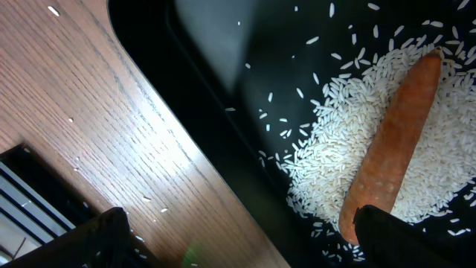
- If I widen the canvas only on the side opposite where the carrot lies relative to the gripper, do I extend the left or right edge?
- Left.
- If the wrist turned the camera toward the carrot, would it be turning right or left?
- Right.
